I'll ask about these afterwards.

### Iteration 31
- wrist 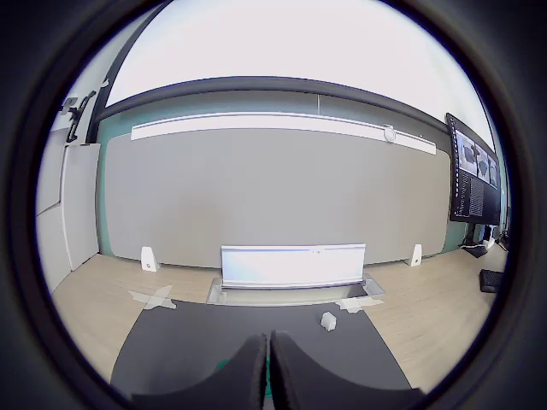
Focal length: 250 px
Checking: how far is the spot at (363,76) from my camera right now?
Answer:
From where the picture was taken, the spot at (363,76) is about 51.1 centimeters away.
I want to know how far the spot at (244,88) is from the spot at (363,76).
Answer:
The actual distance between the spot at (244,88) and the spot at (363,76) is close to 32.9 centimeters.

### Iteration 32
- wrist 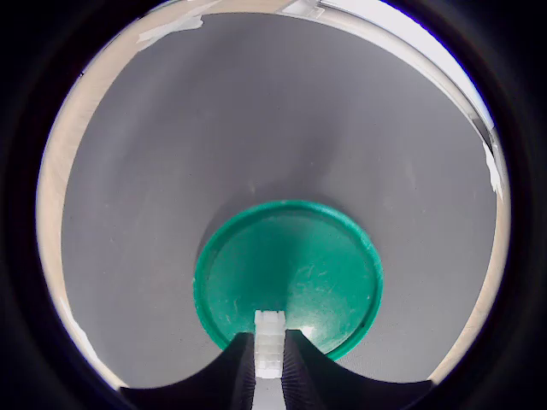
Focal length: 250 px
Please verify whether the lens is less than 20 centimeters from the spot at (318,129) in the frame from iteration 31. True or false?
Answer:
false
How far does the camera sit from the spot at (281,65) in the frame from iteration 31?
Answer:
The spot at (281,65) in the frame from iteration 31 sits 49.7 centimeters from the camera.

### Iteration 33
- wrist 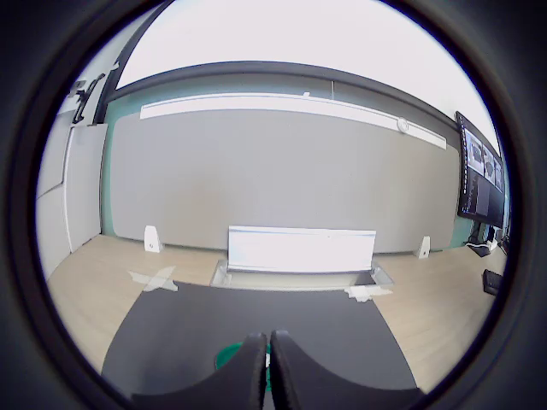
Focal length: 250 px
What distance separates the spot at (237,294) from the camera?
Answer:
From where the picture was taken, the spot at (237,294) is about 37.4 centimeters away.
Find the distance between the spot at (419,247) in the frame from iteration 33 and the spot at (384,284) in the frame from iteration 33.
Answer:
A straight line from the spot at (419,247) in the frame from iteration 33 to the spot at (384,284) in the frame from iteration 33 would be 21.5 centimeters long.
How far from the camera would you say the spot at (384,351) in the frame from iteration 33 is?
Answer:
The spot at (384,351) in the frame from iteration 33 sits 22.5 centimeters from the camera.
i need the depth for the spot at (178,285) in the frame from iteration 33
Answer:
Looking through the camera, the spot at (178,285) in the frame from iteration 33 is about 37.2 centimeters away.
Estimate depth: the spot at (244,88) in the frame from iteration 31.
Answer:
The depth of the spot at (244,88) in the frame from iteration 31 is 49.5 centimeters.
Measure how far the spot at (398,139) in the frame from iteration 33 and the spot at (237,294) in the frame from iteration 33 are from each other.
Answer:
The vector from the spot at (398,139) in the frame from iteration 33 to the spot at (237,294) in the frame from iteration 33 has a length of 46.9 centimeters.
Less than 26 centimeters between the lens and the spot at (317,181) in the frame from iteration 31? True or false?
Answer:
false
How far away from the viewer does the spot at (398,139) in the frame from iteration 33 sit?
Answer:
The range from the camera to the spot at (398,139) in the frame from iteration 33 is 46.2 centimeters.
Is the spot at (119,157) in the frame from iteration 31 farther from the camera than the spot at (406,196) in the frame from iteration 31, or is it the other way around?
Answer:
Comparing how far the spot at (119,157) in the frame from iteration 31 and the spot at (406,196) in the frame from iteration 31 are from the camera, the farther is the spot at (406,196) in the frame from iteration 31.
